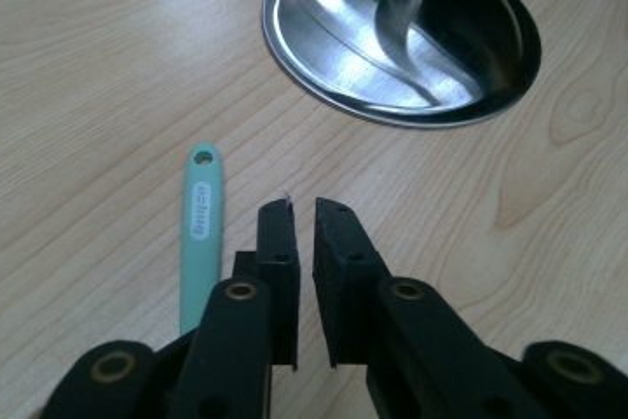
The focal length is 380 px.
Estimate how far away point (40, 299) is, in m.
0.132
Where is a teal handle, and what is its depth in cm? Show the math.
Position in the image: (203, 184)
Opposite edges: (181, 237), (220, 238)
Apparent size = sqrt((220 - 181)**2 + (238 - 237)**2) = 39 px
Real size ~ 1.4 cm
Depth = focal length * real size / apparent size = 380 * 1.4 / 39 = 13.6 cm
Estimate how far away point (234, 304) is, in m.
0.067
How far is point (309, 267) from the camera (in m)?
0.127
